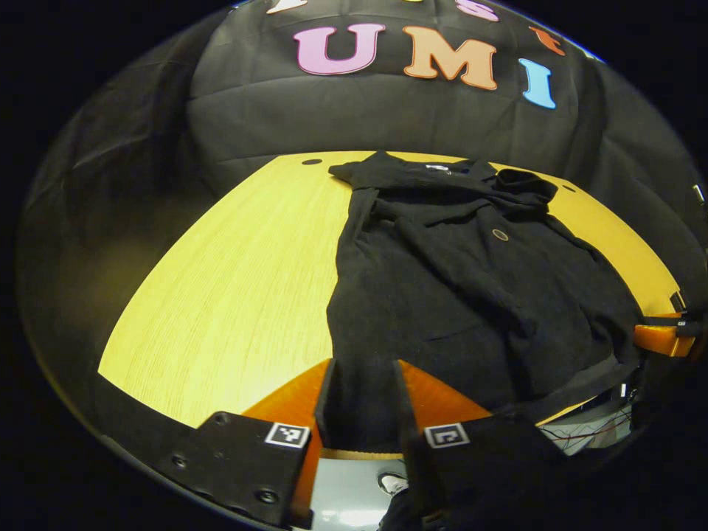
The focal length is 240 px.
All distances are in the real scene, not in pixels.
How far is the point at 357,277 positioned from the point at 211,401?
0.513 feet

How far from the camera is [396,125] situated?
2.001 feet

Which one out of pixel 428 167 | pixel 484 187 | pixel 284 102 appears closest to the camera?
pixel 484 187

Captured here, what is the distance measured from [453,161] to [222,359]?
0.664m

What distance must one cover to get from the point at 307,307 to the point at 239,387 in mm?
87

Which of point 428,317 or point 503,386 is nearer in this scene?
point 503,386

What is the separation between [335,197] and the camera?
33.2 centimetres

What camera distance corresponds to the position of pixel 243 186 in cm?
39.9

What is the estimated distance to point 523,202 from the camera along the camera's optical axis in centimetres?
24.9

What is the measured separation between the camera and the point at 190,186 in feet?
2.213

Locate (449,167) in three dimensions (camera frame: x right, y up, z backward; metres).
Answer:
(0.201, 0.238, -0.429)

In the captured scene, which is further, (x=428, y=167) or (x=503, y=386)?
(x=428, y=167)

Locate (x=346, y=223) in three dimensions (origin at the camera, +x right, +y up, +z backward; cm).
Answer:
(-0.9, 5.2, -24.7)

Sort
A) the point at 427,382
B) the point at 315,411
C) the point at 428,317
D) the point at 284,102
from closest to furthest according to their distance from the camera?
the point at 315,411
the point at 427,382
the point at 428,317
the point at 284,102

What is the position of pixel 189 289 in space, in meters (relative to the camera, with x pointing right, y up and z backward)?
(-0.165, -0.026, -0.190)

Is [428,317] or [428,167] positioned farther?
[428,167]

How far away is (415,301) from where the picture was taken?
171 mm

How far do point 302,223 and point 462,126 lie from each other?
69.4 centimetres

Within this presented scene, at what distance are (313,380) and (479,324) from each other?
0.121 meters

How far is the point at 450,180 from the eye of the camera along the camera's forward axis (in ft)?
0.888

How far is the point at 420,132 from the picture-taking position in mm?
619

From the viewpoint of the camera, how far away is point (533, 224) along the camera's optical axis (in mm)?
252

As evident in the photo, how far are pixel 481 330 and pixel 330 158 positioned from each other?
0.550m
